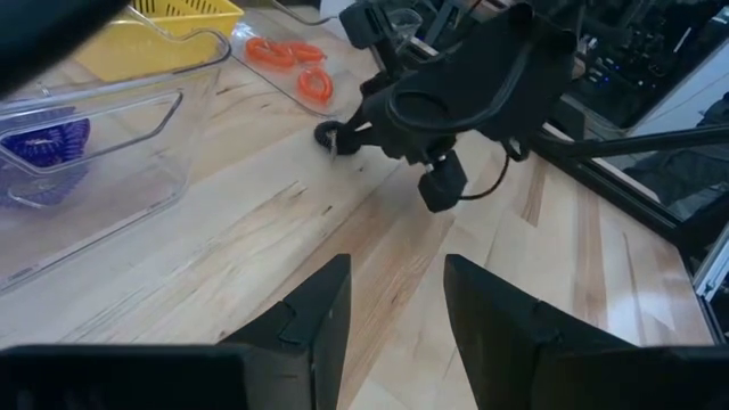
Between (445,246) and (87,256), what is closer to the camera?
(87,256)

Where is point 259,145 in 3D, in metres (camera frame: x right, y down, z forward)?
(-0.098, -0.058, 0.335)

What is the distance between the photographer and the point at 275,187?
0.31 meters

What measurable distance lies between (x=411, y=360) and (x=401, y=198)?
0.540 ft

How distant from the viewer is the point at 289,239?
27.3 cm

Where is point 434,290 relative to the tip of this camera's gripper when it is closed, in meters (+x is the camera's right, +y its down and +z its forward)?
(0.044, 0.047, 0.187)

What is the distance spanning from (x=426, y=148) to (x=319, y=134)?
0.12 metres

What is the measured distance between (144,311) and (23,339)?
48 millimetres

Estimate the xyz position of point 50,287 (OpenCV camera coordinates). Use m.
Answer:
(-0.163, 0.041, 0.188)

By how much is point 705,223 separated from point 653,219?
0.06 metres

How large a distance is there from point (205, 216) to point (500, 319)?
0.761ft

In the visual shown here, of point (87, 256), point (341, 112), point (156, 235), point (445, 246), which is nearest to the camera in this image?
point (87, 256)

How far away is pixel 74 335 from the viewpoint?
7.02 inches

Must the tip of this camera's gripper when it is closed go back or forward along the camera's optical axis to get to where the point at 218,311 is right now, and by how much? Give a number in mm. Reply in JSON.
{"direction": "forward", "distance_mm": 106}

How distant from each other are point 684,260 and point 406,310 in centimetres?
52.7

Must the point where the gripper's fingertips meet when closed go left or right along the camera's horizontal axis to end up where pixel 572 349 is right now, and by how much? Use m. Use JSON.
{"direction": "right", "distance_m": 0.022}

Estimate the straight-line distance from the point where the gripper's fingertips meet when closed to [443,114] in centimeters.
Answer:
14.8

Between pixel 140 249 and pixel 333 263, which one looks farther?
pixel 140 249

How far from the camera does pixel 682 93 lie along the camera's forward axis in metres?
2.39

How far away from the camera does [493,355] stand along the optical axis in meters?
0.07

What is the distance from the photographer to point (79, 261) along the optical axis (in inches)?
7.97

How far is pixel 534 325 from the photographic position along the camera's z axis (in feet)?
0.21

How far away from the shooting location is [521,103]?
0.743ft

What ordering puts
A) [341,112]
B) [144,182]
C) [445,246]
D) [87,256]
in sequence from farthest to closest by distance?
[341,112] > [445,246] > [144,182] > [87,256]

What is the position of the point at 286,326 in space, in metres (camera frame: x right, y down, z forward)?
(-0.014, 0.020, 0.064)

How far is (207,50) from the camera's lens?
377 mm

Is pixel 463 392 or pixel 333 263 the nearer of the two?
pixel 333 263
